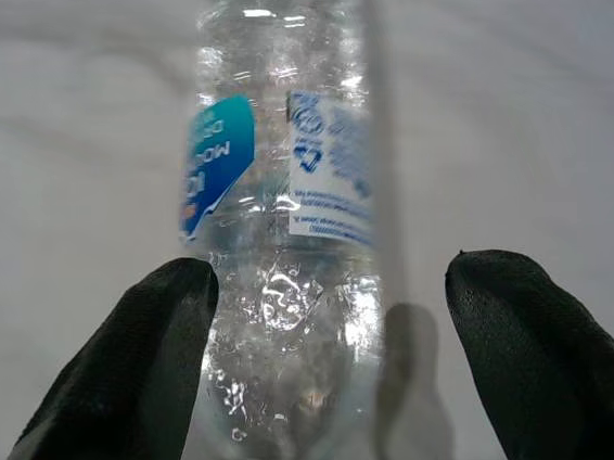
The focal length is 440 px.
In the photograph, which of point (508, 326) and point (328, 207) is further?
point (328, 207)

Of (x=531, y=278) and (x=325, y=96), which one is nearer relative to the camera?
(x=531, y=278)

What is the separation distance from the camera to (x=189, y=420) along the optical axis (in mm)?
90

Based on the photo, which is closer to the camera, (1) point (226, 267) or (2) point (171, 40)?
(1) point (226, 267)

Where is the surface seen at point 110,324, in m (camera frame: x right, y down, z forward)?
(-0.031, 0.015, 0.069)

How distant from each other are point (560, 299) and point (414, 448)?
6.6 centimetres

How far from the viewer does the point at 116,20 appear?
0.543 ft

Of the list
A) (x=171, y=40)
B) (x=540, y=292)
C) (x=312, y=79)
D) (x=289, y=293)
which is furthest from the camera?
(x=171, y=40)

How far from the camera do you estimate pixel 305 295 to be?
0.370 feet

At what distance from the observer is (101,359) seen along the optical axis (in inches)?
2.45

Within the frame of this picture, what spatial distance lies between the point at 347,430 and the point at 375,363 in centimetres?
1.9

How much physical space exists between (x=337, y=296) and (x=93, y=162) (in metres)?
0.09

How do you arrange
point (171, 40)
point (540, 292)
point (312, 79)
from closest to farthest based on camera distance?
point (540, 292)
point (312, 79)
point (171, 40)

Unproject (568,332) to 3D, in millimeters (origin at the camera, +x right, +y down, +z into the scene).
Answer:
(38, 15, 64)

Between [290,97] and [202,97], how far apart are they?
0.03 meters

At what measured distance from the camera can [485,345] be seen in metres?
0.08

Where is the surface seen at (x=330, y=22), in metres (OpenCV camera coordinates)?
(0.008, -0.070, 0.148)

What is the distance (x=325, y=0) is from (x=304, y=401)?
5.12 inches

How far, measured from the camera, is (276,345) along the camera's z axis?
0.11m

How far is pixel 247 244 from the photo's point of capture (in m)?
0.12

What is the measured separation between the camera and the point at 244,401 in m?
0.11

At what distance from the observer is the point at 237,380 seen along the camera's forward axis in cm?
11.3

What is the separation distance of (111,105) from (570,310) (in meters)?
0.15
